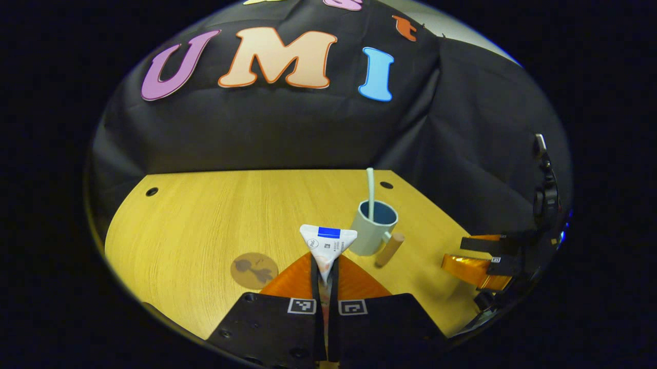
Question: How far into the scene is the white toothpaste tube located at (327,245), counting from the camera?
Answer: The camera is 12.3 centimeters from the white toothpaste tube located at (327,245).

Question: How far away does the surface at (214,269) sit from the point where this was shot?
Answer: It's 19.7 centimeters away.

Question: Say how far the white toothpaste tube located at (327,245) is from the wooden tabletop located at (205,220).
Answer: Around 32.9 centimeters.

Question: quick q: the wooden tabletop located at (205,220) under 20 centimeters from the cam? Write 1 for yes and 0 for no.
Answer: 0

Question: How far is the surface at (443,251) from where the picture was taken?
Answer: It's about 31.7 centimeters away.

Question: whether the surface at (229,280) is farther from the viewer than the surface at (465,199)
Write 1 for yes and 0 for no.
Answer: 0

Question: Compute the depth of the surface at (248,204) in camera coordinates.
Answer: Depth: 38.0 centimeters.

